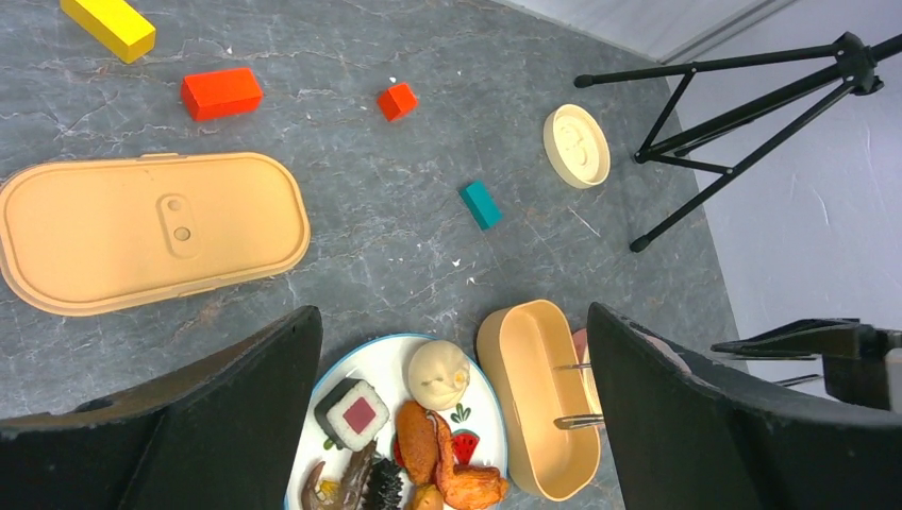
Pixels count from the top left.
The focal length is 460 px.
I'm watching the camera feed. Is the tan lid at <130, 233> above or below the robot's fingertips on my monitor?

above

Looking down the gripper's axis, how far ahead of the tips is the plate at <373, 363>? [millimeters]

94 millimeters

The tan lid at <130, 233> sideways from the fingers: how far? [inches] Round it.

9 inches left

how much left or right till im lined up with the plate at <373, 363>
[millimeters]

68 millimeters left

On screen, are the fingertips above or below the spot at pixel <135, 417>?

above

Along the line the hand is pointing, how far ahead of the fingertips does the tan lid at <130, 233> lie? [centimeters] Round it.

13 centimeters

